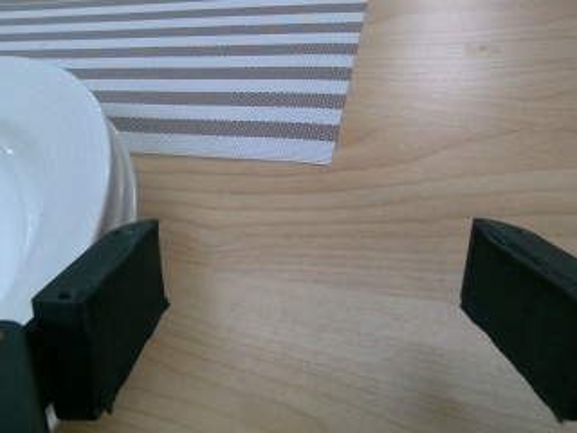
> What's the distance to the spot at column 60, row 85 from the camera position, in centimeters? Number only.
15.2
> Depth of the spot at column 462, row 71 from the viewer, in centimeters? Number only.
20.1
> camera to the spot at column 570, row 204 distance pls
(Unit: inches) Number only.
5.9
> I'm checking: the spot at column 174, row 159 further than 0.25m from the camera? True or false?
False
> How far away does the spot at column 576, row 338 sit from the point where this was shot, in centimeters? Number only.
6.4
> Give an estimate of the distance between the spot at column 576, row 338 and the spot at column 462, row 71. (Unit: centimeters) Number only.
17.2
